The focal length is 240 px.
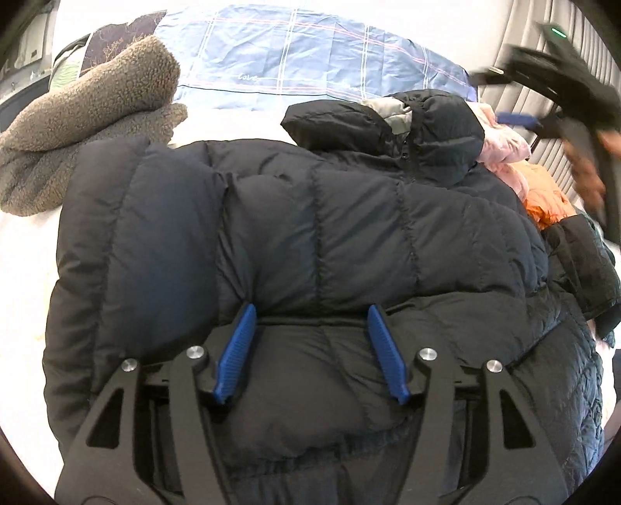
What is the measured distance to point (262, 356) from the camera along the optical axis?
0.308ft

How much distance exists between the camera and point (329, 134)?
0.695ft

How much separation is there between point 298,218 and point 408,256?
6.3 cm

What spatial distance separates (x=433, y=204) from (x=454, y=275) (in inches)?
1.88

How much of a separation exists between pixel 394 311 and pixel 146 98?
0.959ft

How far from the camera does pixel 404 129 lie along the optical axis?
0.661ft

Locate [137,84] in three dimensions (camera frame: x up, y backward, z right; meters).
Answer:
(0.158, -0.145, -0.168)

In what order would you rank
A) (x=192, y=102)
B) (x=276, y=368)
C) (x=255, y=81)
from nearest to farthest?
(x=276, y=368)
(x=192, y=102)
(x=255, y=81)

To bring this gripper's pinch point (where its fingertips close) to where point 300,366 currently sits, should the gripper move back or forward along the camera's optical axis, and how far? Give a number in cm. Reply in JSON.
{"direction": "back", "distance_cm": 4.0}

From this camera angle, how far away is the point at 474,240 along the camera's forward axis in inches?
5.02

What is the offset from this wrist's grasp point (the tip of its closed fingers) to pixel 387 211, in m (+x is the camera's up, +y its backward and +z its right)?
(0.055, -0.001, 0.045)

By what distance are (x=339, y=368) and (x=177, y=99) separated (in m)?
0.797

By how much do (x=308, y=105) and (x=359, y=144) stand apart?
0.074 m

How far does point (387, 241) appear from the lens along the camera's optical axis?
0.413 ft

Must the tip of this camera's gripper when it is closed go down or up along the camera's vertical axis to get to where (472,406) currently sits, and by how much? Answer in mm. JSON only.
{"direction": "down", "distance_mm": 17}

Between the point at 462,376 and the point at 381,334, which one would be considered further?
the point at 381,334

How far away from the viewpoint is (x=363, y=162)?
21.0 centimetres

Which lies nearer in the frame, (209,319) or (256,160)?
(209,319)

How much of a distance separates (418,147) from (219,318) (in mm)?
220

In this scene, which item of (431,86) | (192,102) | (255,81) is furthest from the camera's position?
(431,86)

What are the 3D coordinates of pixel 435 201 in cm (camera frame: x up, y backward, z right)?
(3.0, -14.0, 8.2)

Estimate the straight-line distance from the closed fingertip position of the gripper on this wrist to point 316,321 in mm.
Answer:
15

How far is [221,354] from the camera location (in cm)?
7.2

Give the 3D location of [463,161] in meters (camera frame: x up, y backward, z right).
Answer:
(0.092, -0.207, 0.165)

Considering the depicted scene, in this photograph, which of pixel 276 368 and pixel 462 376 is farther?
pixel 276 368

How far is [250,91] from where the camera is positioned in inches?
25.42

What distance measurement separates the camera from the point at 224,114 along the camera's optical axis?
0.471 m
